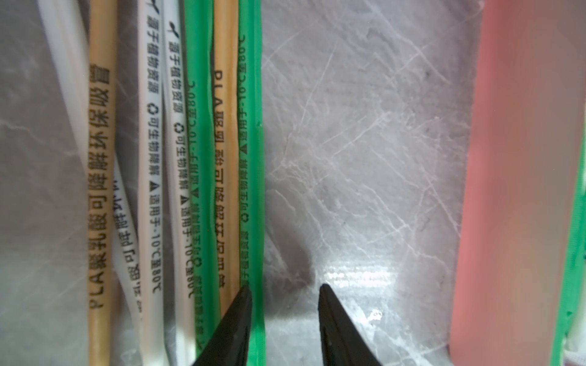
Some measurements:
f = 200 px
Compute the depth of the green straw at (x=252, y=158) in camera coordinates. Answer in millimetres.
93
what depth is point (x=64, y=243) at
Answer in millimetres.
94
Please identify which of point (x=242, y=321) and point (x=320, y=72) is nearest the camera.
point (x=242, y=321)
If I drew a straight line from the green straw at (x=252, y=158) to point (x=320, y=72), how long would it be? Answer in millimetres.
49
Give the depth of point (x=342, y=232) relative to the camera. Answer in millimetres.
103
Say the depth of point (x=253, y=36). Answer in millimetres.
89
